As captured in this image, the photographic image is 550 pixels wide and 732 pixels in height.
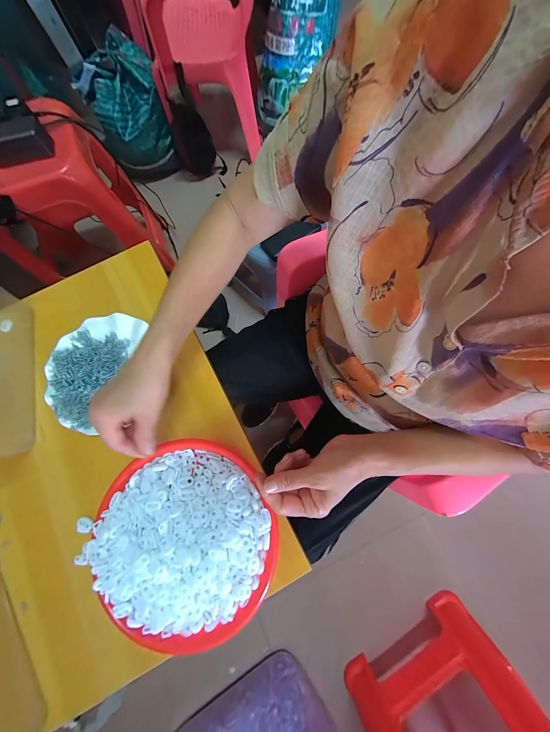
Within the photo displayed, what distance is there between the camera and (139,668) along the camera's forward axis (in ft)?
1.01

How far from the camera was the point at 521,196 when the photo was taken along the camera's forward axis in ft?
0.46

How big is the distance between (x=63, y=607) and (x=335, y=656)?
2.466 feet

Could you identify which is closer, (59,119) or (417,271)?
(417,271)

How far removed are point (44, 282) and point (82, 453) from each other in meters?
0.61

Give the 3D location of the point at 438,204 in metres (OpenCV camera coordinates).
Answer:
(0.119, -0.118, 0.181)

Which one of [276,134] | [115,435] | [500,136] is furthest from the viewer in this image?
[115,435]

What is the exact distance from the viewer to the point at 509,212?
149 mm

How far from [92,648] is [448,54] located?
64.3cm

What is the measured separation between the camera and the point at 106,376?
0.38 meters

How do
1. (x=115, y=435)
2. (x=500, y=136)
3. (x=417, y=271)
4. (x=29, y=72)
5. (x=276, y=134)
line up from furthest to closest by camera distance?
(x=29, y=72) → (x=115, y=435) → (x=276, y=134) → (x=417, y=271) → (x=500, y=136)

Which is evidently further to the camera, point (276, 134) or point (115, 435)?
point (115, 435)

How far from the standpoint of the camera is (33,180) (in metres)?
0.54

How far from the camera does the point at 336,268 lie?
0.25 meters

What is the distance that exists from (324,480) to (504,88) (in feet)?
0.97

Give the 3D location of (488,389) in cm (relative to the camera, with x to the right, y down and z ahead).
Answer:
(19.2, 2.1, 22.3)

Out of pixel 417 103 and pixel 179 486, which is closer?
pixel 417 103

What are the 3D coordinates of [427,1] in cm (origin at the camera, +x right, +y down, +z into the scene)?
(8.0, -19.2, 13.1)

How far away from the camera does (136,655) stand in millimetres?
314

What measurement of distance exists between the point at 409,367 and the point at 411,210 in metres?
0.15

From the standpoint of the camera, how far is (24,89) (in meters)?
0.80

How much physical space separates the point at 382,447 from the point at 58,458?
1.625 ft

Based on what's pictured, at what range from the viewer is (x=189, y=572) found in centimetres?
30.2
